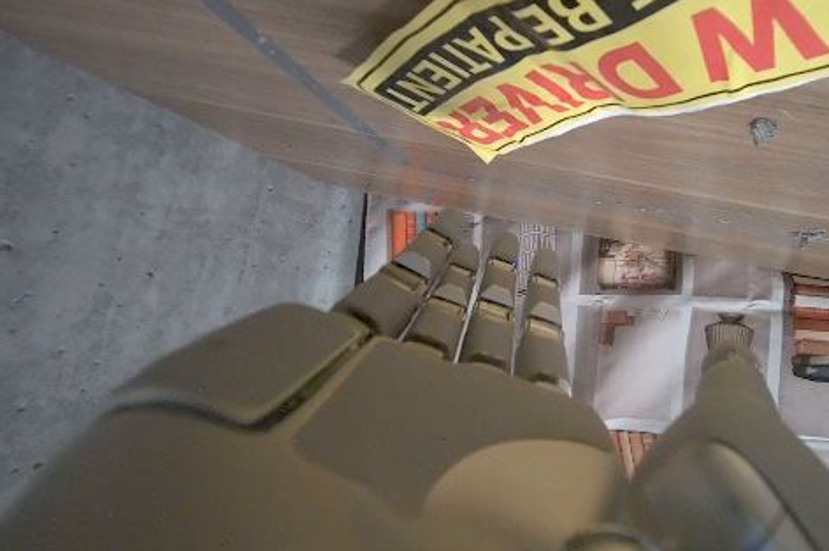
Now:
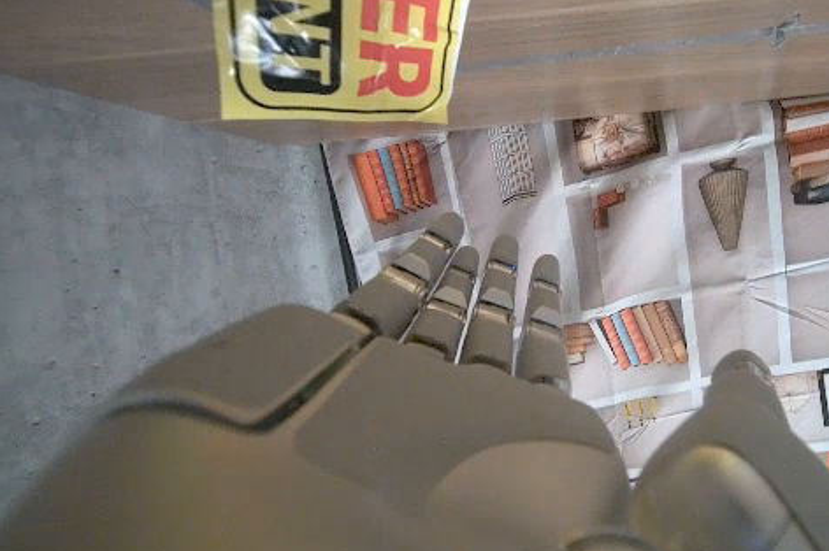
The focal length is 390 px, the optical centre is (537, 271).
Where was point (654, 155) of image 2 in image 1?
[668, 290]
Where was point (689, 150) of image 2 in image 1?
[701, 295]
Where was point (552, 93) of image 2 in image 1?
[589, 219]
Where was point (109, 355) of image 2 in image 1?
[112, 353]
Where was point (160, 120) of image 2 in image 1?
[238, 147]
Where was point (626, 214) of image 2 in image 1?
[631, 338]
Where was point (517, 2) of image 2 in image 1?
[584, 166]
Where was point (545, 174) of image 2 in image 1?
[564, 278]
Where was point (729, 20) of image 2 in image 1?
[761, 219]
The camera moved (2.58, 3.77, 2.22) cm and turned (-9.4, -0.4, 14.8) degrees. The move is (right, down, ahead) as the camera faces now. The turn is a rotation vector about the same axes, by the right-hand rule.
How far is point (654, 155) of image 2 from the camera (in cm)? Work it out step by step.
Match in image 1: (668, 290)
Lens distortion: small, but non-square pixels can throw off triangulation
Depth ≈ 62.6 cm
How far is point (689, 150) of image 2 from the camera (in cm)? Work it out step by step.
Match in image 1: (701, 295)
Lens distortion: small, but non-square pixels can throw off triangulation
Depth ≈ 62.0 cm
